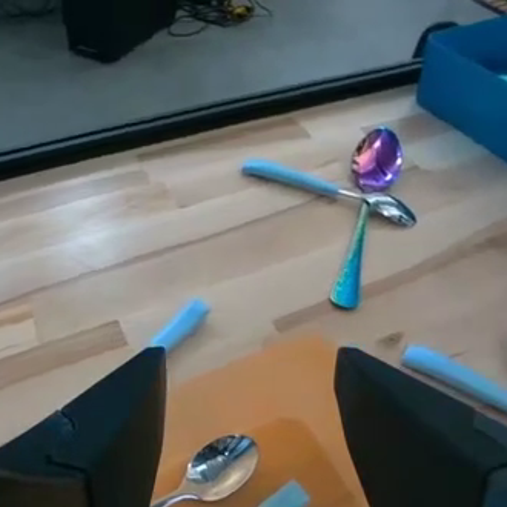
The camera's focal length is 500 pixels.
**Question:** Suppose the pale blue handle located at (423, 360) gets nudged to the right in the picture; would it end up more centred?
Options: yes | no
**Answer:** no

**Question:** If the robot's leftward approach in the camera view was meant to end in line with the pale blue handle located at (423, 360), which error did it make, overshot or stopped short?
Options: stopped short | overshot
**Answer:** overshot

